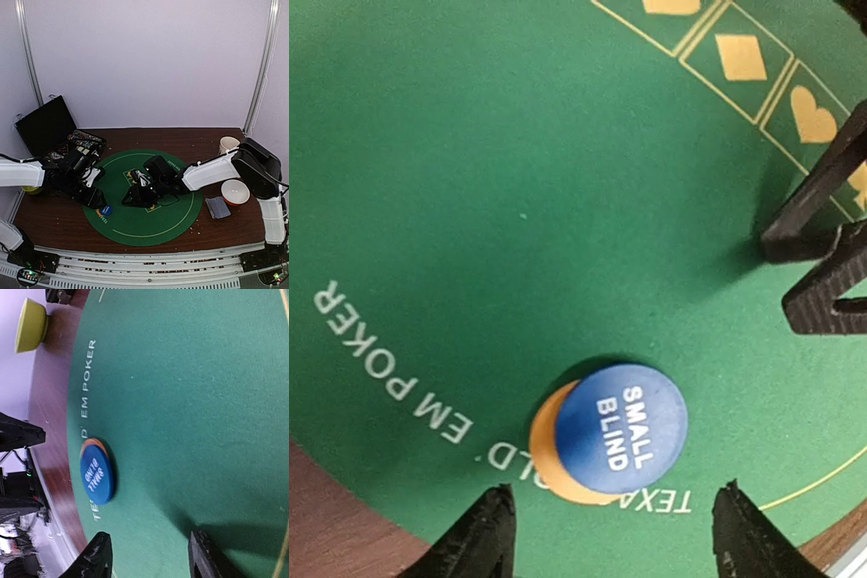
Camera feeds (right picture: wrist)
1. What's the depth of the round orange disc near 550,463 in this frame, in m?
approx. 0.133 m
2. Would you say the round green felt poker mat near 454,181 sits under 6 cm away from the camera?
no
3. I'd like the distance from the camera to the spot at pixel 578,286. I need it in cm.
approx. 13.8 cm
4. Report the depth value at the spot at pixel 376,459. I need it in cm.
approx. 12.4 cm
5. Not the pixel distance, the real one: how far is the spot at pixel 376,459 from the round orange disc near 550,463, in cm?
approx. 6.3 cm
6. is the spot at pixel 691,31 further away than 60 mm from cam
yes
